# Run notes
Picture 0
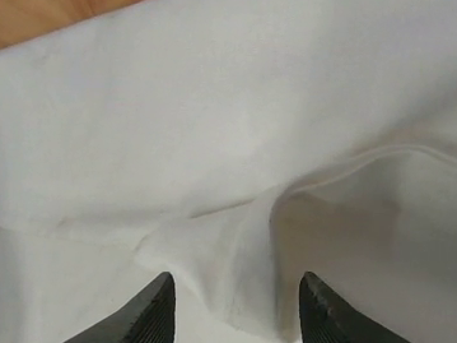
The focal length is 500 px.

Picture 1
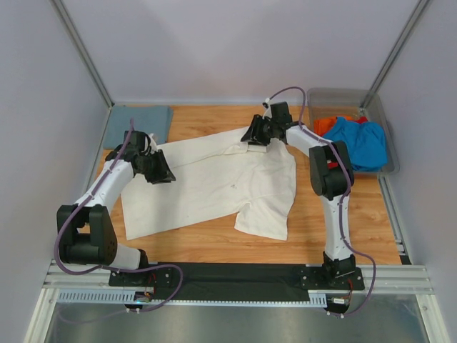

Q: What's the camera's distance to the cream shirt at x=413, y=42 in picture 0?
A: 5 inches.
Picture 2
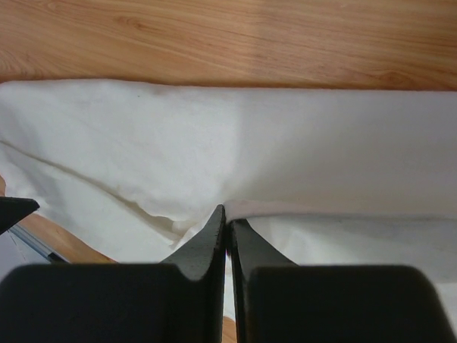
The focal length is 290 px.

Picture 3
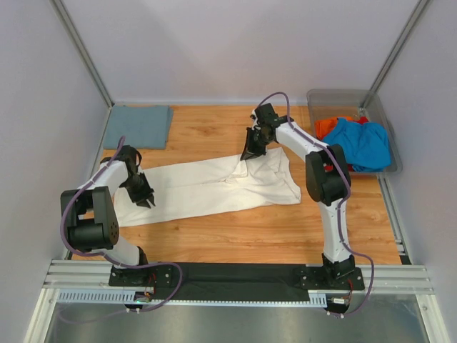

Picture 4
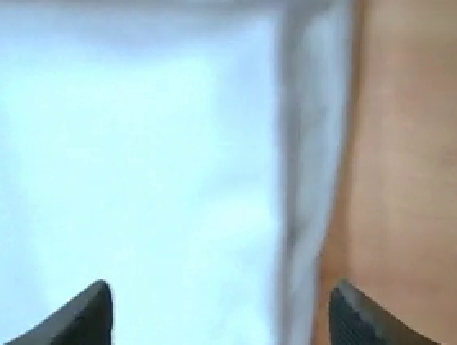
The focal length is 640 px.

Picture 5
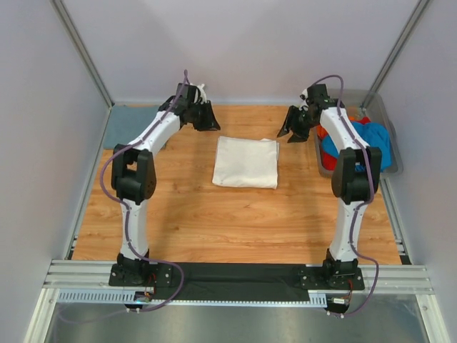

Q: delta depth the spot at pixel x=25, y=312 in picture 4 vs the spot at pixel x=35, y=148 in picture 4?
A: 3 inches.
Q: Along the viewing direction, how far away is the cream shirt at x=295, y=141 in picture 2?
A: 6 inches.
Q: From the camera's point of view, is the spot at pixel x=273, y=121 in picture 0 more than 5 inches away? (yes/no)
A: Yes.
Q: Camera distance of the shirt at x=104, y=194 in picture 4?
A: 10 inches.
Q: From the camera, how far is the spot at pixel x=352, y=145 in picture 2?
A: 5 inches.
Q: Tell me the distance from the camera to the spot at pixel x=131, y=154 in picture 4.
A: 10 inches.
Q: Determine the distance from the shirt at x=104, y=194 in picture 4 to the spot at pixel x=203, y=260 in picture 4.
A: 2 inches.
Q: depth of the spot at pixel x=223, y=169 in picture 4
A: 9 inches.
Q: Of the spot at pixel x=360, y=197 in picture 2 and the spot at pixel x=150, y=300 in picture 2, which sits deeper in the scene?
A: The spot at pixel x=360, y=197 in picture 2.
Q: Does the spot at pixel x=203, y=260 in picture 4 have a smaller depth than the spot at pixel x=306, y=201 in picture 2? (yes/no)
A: No.
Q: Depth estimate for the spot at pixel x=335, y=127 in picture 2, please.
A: 5 inches.
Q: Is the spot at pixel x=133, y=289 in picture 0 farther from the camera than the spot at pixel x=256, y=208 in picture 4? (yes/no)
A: Yes.
